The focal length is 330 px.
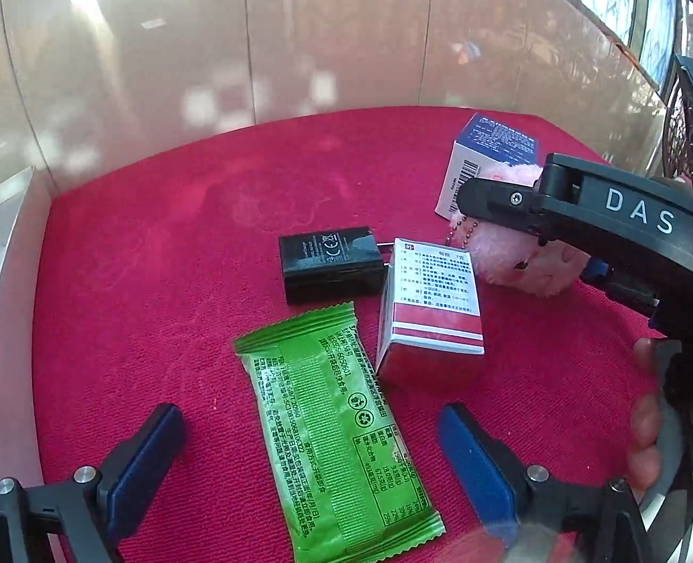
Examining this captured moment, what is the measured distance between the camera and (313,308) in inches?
5.47

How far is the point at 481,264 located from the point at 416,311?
0.164 feet

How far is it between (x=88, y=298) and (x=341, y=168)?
0.180m

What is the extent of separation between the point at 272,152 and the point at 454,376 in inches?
8.02

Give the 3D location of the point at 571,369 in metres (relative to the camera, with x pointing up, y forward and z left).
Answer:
(-0.039, 0.128, -0.111)

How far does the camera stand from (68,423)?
0.090m

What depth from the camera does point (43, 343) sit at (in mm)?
112

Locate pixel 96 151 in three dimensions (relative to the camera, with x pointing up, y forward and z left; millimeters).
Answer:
(119, 203, 206)

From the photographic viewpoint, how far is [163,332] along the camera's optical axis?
0.125 meters

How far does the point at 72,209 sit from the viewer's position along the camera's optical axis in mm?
186

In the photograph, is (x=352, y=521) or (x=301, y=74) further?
(x=301, y=74)

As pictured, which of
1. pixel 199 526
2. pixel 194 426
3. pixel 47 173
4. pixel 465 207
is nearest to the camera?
pixel 199 526

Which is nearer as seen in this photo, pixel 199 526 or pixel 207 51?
pixel 199 526

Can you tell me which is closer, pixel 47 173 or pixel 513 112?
pixel 47 173

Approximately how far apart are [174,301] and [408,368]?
0.352ft

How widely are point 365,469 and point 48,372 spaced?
15.0 centimetres

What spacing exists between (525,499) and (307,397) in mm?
75

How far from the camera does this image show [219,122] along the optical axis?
253mm

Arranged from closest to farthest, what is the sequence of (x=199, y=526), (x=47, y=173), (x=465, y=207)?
(x=199, y=526) → (x=465, y=207) → (x=47, y=173)

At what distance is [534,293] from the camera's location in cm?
14.6

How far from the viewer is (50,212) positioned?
0.184 metres

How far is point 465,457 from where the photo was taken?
0.083 meters

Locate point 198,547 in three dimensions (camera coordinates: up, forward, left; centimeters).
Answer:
(-8.6, 7.2, 4.6)
